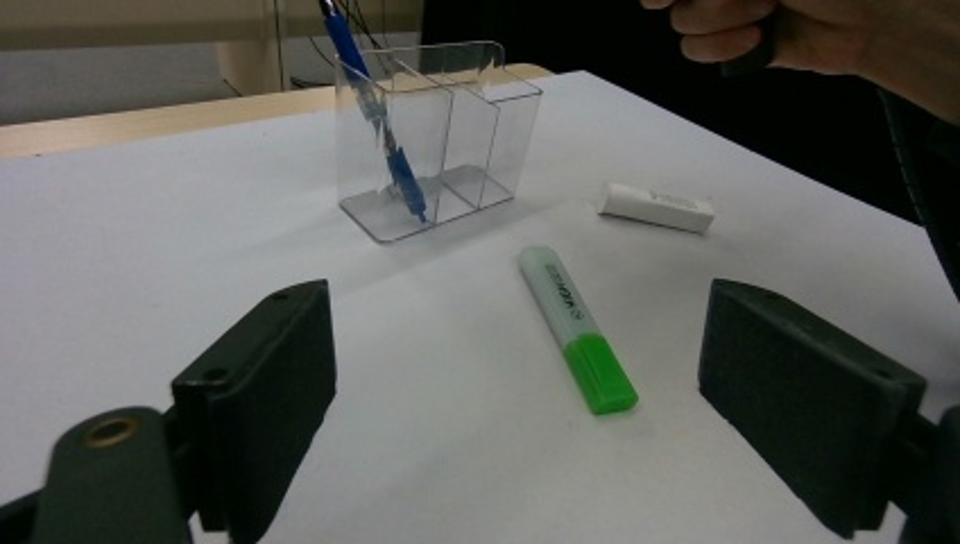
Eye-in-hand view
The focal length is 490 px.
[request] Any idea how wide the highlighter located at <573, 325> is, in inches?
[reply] 0.9 inches
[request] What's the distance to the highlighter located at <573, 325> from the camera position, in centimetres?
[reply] 27.4 centimetres
